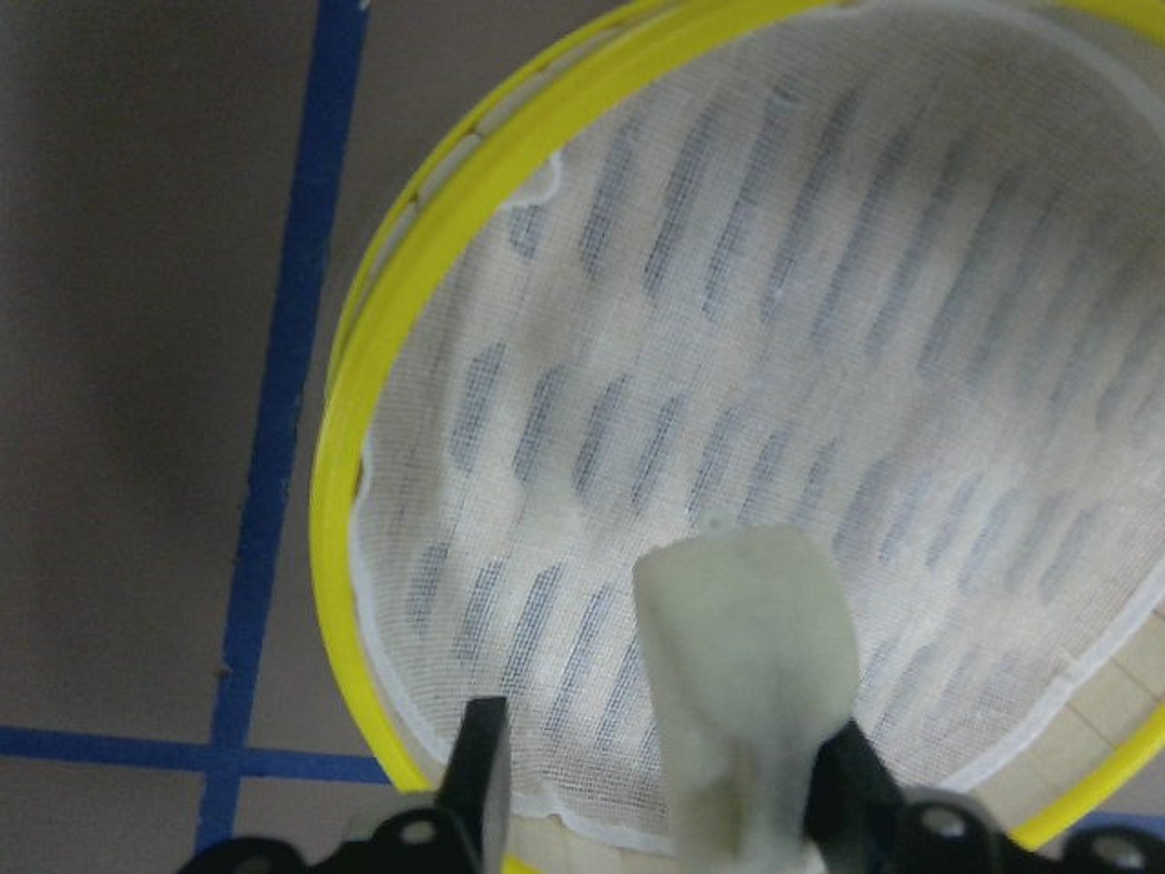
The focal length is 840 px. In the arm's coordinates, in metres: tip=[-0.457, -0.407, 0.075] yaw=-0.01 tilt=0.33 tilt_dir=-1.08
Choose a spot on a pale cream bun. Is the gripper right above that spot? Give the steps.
Pale cream bun: pixel (747, 663)
Spot straight below the gripper: (652, 742)
Gap right in the picture ≈ 0.014 m
Gap up in the picture ≈ 0.024 m
Picture right, in the arm's axes = (cos(yaw), sin(yaw)) = (cos(-0.01), sin(-0.01)) = (1.000, -0.010)
Picture up, in the arm's axes = (-sin(yaw), cos(yaw)) = (0.010, 1.000)
Move = gap right · picture right + gap up · picture up = 0.014 · (1.000, -0.010) + 0.024 · (0.010, 1.000) = (0.014, 0.024) m
New position = tip + move = (-0.457, -0.407) + (0.014, 0.024) = (-0.443, -0.383) m
Length of the move = √(0.014² + 0.024²) = 0.028 m
Lined up (within 0.02 m)? 0.028 ≥ 0.02, so no
